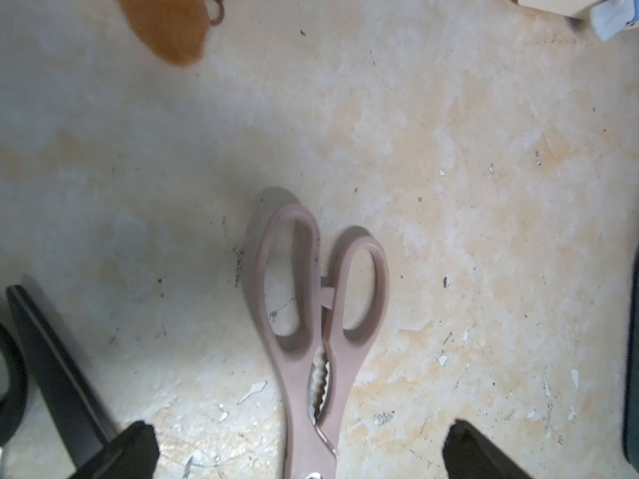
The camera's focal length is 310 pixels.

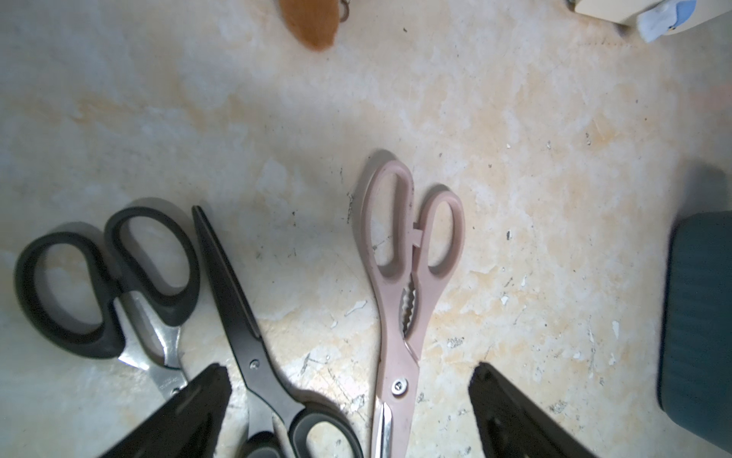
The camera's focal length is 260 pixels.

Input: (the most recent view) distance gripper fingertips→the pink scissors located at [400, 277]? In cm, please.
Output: 6.6
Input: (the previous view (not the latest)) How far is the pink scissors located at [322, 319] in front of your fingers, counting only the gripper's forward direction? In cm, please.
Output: 6.3
